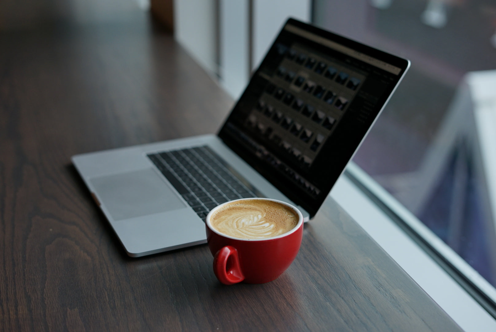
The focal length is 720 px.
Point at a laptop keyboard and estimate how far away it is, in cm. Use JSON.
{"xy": [202, 178], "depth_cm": 89.1}
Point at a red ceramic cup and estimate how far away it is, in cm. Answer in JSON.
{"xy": [253, 252], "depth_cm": 67.9}
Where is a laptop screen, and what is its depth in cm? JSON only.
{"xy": [309, 110], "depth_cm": 87.7}
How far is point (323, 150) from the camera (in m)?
0.832
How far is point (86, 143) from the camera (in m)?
1.043
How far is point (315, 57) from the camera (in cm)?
90.6
